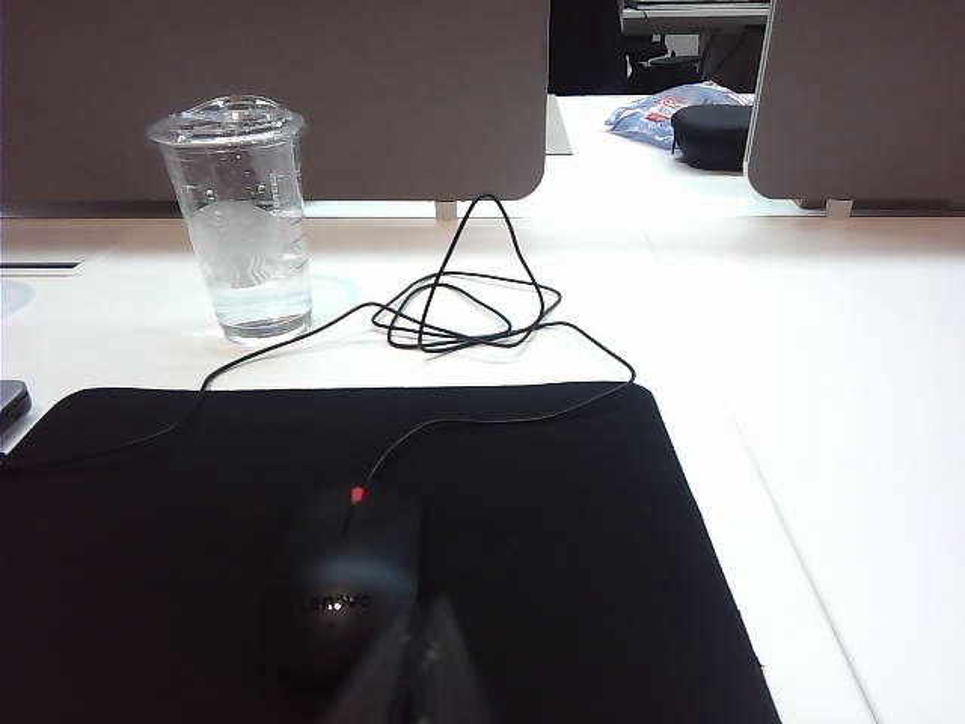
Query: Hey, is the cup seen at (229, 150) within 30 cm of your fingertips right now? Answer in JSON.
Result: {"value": false}
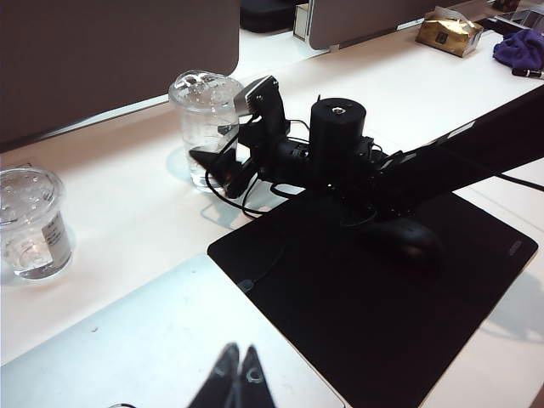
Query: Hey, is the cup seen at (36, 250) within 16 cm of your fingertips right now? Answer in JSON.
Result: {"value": false}
